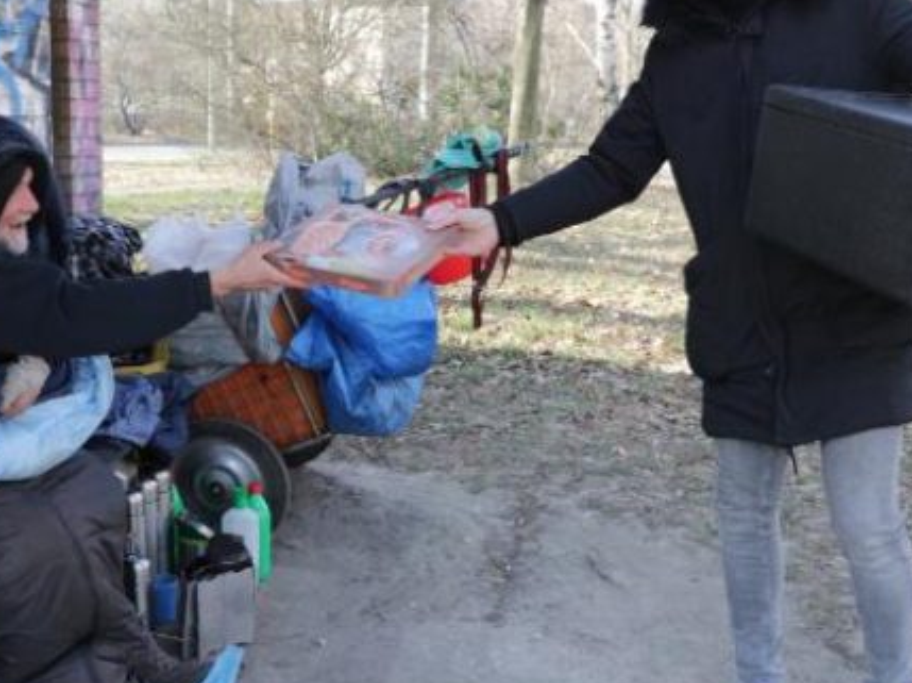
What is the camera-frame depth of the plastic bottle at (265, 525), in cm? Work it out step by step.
Opposite edges: (253, 481), (270, 574)
Physical size across the line of sight ≈ 32.7 cm
Size in pixels = √((270 − 253)² + (574 − 481)²) = 95 px
Focal length ≈ 1190 px
Depth = focal length × physical size / size in pixels = 1190 × 32.7 / 95 = 409.6 cm
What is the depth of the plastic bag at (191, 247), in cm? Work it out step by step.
Opposite edges: (143, 244), (255, 241)
Physical size across the line of sight ≈ 34.4 cm
Size in pixels = √((255 − 143)² + (244 − 241)²) = 112 px
Depth = focal length × physical size / size in pixels = 1190 × 34.4 / 112 = 365.5 cm
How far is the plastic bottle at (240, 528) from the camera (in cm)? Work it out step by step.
Opposite edges: (247, 488), (257, 581)
Physical size across the line of sight ≈ 31.5 cm
Size in pixels = √((257 − 247)² + (581 − 488)²) = 94 px
Depth = focal length × physical size / size in pixels = 1190 × 31.5 / 94 = 398.8 cm
